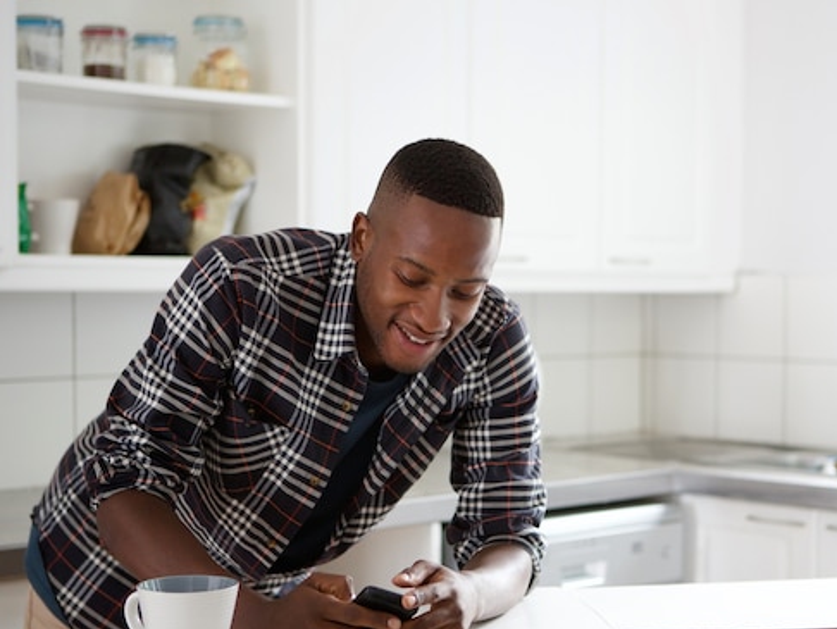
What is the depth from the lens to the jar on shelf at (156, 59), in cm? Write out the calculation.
Opposite edges: (153, 33), (153, 84)
Actual span parallel to the image plane ≈ 10.4 cm
Span in pixels = 84 - 33 = 51 px
Focal length ≈ 1460 px
Depth = focal length · actual span / span in pixels = 1460 · 10.4 / 51 = 297.7 cm
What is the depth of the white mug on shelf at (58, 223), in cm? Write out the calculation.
Opposite edges: (55, 198), (55, 255)
Actual span parallel to the image plane ≈ 11.1 cm
Span in pixels = 255 - 198 = 57 px
Depth = focal length · actual span / span in pixels = 1460 · 11.1 / 57 = 284.3 cm
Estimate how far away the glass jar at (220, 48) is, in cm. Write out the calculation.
Opposite edges: (221, 14), (221, 89)
Actual span parallel to the image plane ≈ 15.6 cm
Span in pixels = 89 - 14 = 75 px
Depth = focal length · actual span / span in pixels = 1460 · 15.6 / 75 = 303.7 cm
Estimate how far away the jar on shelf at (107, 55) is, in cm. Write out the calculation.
Opposite edges: (103, 24), (103, 78)
Actual span parallel to the image plane ≈ 10.7 cm
Span in pixels = 78 - 24 = 54 px
Depth = focal length · actual span / span in pixels = 1460 · 10.7 / 54 = 289.3 cm
